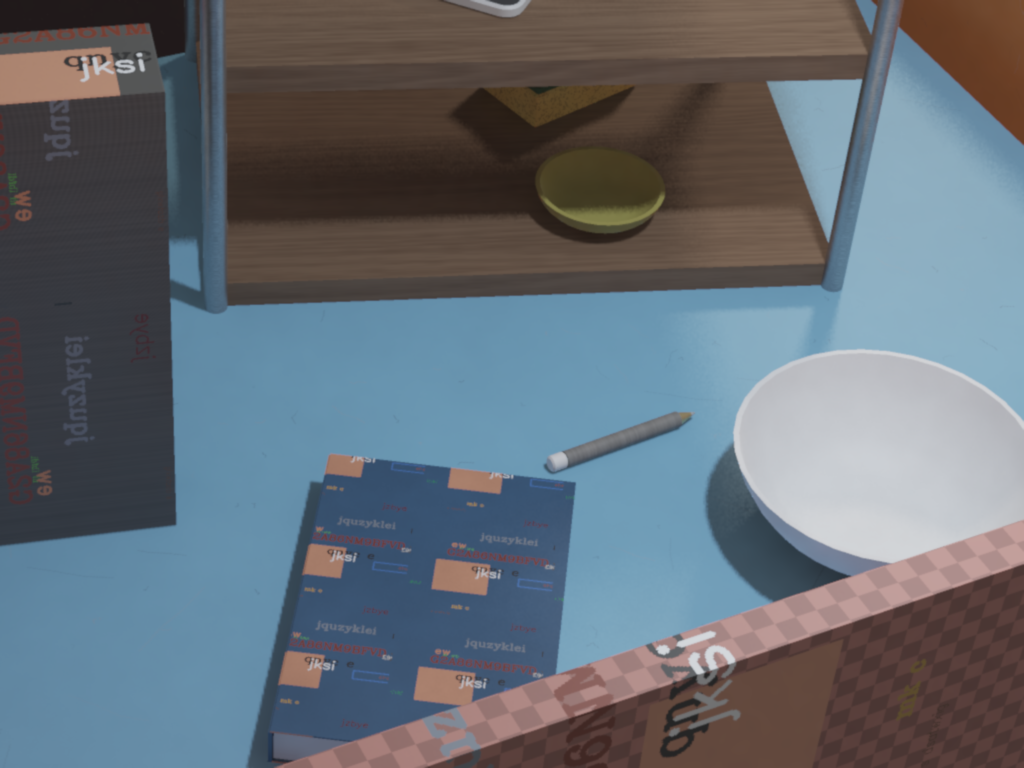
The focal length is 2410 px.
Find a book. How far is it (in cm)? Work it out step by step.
Position in the image: (419, 598)
Edges: (295, 607), (559, 638)
Span in pixels = √((559 - 295)² + (638 - 607)²) = 266 px
Real span ≈ 13.6 cm
Distance = focal length × real span / span in pixels = 2410 × 13.6 / 266 = 123.2 cm
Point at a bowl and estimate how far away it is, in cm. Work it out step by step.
Position in the image: (599, 189)
Edges: (537, 189), (664, 189)
Span in pixels = 664 - 537 = 127 px
Real span ≈ 7.9 cm
Distance = focal length × real span / span in pixels = 2410 × 7.9 / 127 = 149.9 cm
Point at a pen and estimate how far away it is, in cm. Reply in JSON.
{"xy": [617, 440], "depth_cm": 136.1}
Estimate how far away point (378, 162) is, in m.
1.525
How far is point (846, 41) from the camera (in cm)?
138.8
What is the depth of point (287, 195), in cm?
149.3
